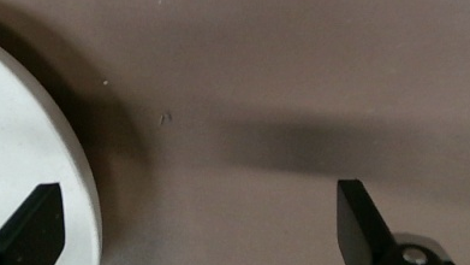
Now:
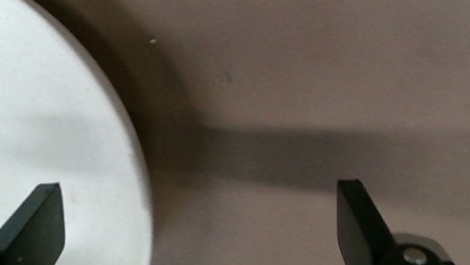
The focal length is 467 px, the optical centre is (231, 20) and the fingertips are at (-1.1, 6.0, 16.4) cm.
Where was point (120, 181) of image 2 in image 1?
[77, 200]
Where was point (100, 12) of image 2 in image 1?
[60, 56]
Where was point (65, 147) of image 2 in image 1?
[29, 169]
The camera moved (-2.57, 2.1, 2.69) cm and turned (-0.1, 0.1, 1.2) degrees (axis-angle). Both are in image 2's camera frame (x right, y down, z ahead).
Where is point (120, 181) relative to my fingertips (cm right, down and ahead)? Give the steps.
In image 1: (77, 200)
Lens distortion: small
With the camera's turn undone = (77, 200) rotated by (0.1, -0.1, -1.2) degrees = (80, 202)
Parallax in x = 80 - 120 = -40 px
Pixels from centre = 80 - 231 = -151 px
Depth = (focal length * move right - pixels from centre * move ahead) / parallax = (467 * (-2.57) - (-151) * 2.69) / (-40) = (-1200.19 - (-406.19)) / (-40) = -794 / (-40) = 19.9 cm
Right of the camera = (x - centre x) * depth / focal length = (120 - 231) * 19.9 / 467 = -4.7 cm
Down from the camera = (y - centre y) * depth / focal length = (181 - 20) * 19.9 / 467 = 6.9 cm
Offset = (right, down, depth) - fingertips = (-4.7, 6.9, 19.9) - (-1.1, 6.0, 16.4) = (-3.6, 0.9, 3.5) cm
Between the fingers? no
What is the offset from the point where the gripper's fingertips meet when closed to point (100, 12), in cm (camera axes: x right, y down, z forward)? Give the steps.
In image 1: (60, 56)
Lens distortion: small
With the camera's turn undone = (60, 56) rotated by (0.1, -0.1, -1.2) degrees = (60, 59)
Parallax in y = 59 - 12 = 47 px
Pixels from centre = 59 - 20 = 39 px
Depth = (focal length * move down - pixels from centre * move ahead) / parallax = (467 * 2.1 - 39 * 2.69) / 47 = (980.7 - 104.91) / 47 = 875.79 / 47 = 18.6 cm
Right of the camera = (x - centre x) * depth / focal length = (100 - 231) * 18.6 / 467 = -5.2 cm
Down from the camera = (y - centre y) * depth / focal length = (12 - 20) * 18.6 / 467 = -0.3 cm
Offset = (right, down, depth) - fingertips = (-5.2, -0.3, 18.6) - (-1.1, 6.0, 16.4) = (-4.1, -6.3, 2.2) cm
Between the fingers? no
